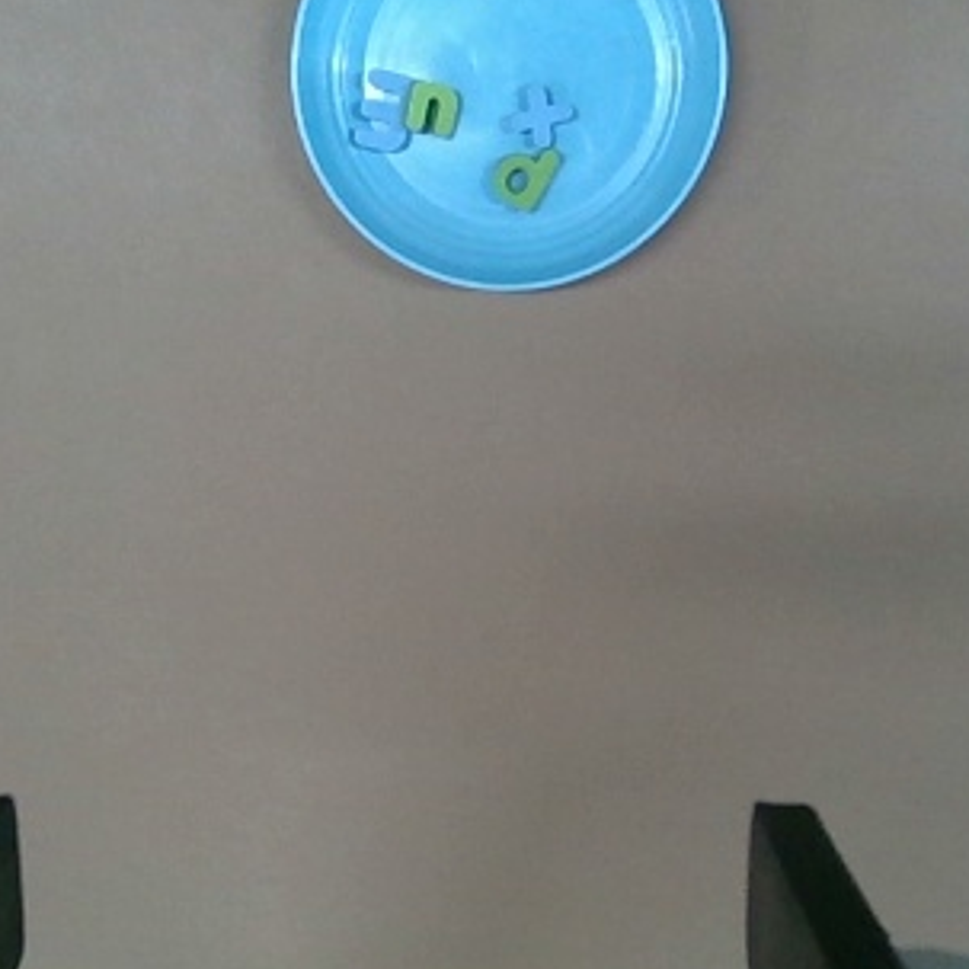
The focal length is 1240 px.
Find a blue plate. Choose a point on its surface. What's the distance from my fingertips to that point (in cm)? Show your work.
Where the fingertips would meet: at (383, 872), depth: about 16.4 cm
Blue plate: at (510, 39), depth: about 58.0 cm
Ahead = object depth - fingertip depth = 58.0 - 16.4 = 41.6 cm
Right of the fingertips: about 3.3 cm
Down from the fingertips: about -23.3 cm
Distance = sqrt(ahead^2 + right^2 + down^2) = sqrt(41.6^2 + 3.3^2 + (-23.3)^2) = 47.8 cm
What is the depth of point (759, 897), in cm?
14.2
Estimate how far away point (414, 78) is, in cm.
58.2
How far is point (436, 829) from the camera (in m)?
0.652
